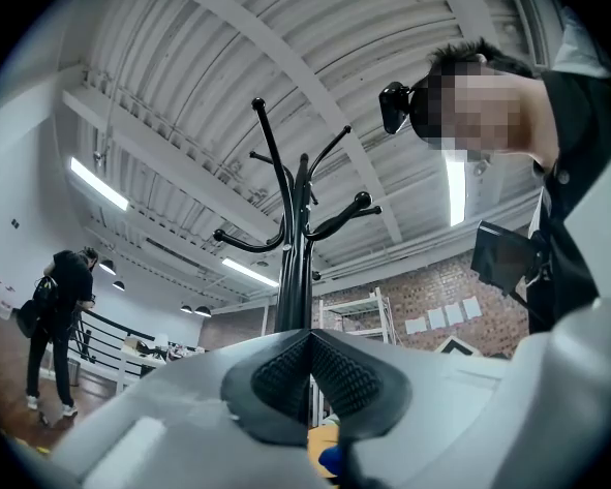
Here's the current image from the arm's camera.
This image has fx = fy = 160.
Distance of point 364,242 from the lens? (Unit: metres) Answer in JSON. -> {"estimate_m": 2.806}
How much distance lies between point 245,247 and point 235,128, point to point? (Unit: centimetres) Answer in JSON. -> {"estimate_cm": 181.6}
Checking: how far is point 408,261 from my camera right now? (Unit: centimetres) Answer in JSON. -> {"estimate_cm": 244.6}
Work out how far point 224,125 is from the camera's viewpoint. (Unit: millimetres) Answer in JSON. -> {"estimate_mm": 1345}
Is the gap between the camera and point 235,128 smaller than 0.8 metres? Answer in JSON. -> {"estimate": false}
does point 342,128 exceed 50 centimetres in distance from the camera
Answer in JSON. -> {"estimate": true}
